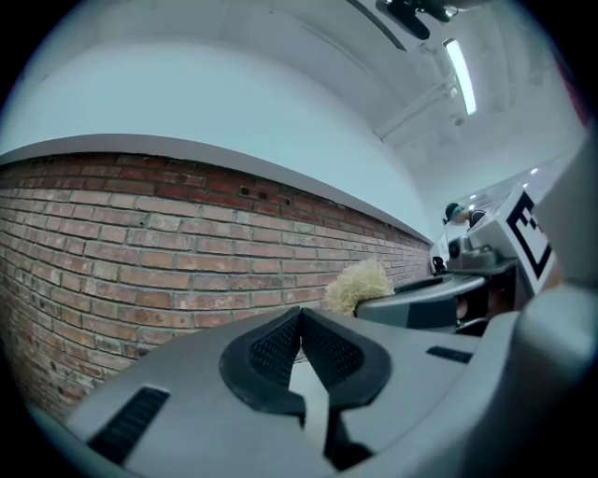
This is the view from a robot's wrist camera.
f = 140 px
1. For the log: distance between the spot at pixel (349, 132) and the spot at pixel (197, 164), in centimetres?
Roughly 120.3 cm.
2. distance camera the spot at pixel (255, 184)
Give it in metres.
Roughly 0.572 m from the viewpoint.
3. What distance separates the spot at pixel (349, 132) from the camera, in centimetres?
102.4 cm or so.
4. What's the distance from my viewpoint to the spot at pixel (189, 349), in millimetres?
Around 41 mm.
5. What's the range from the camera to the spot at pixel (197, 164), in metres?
The spot at pixel (197, 164) sits about 0.451 m away.
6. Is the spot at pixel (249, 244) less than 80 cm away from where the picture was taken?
yes
